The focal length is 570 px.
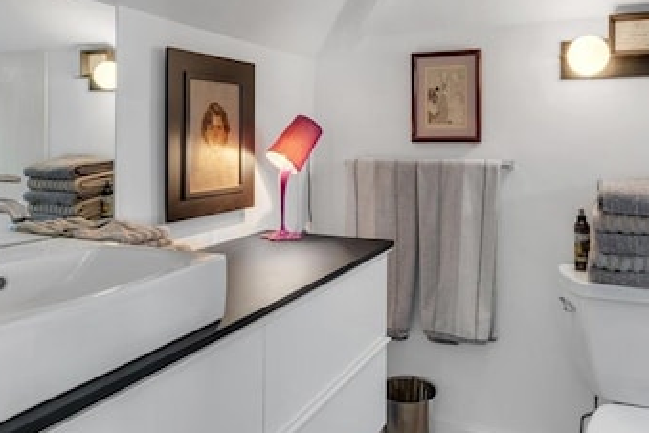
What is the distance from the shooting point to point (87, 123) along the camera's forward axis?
149cm

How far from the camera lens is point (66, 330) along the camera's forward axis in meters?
0.86

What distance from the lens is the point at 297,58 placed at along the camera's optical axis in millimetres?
2347

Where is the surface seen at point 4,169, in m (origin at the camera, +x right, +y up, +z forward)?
(-0.71, 0.11, 1.34)

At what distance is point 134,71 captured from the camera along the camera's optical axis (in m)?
1.61

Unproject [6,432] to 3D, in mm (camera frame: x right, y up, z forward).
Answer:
(-376, -252, 755)

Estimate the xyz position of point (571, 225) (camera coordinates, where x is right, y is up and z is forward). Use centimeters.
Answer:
(91, -3, 205)

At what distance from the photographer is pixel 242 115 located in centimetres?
200

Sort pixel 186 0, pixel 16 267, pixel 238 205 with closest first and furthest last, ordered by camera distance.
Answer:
pixel 16 267 → pixel 186 0 → pixel 238 205

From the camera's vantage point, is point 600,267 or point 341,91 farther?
point 341,91

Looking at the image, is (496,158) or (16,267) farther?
(496,158)

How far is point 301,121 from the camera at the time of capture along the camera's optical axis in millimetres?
2039

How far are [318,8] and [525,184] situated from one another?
1012mm

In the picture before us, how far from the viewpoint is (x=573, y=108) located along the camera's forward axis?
1989mm

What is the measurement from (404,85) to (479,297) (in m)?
0.89

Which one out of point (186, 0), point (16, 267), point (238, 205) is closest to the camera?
point (16, 267)

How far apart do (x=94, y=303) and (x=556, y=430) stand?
6.17 feet

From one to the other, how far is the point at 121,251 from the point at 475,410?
1618 mm

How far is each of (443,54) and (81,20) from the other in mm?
1306

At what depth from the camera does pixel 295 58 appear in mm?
2334

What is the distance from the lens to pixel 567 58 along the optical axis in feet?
6.37

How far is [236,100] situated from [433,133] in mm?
791
